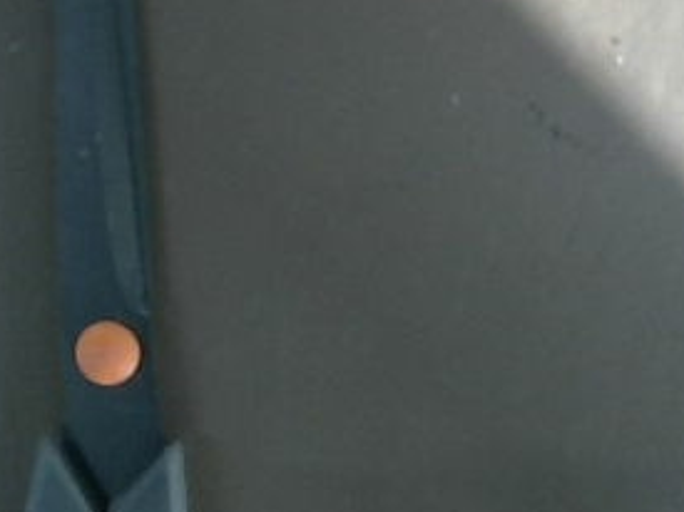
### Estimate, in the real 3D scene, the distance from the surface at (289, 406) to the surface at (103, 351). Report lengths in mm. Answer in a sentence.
From the surface at (289, 406) to the surface at (103, 351) it is 28mm.

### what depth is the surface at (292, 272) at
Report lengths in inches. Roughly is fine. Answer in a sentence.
The distance between the lens and the surface at (292, 272) is 7in.

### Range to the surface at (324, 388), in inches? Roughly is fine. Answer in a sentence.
The surface at (324, 388) lies at roughly 7in from the camera.

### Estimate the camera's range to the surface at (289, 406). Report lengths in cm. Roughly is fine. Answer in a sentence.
From where the picture was taken, the surface at (289, 406) is about 17cm away.

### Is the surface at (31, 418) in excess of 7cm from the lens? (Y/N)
Y

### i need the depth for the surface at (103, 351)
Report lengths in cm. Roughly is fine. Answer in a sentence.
The surface at (103, 351) is at a depth of 16cm.

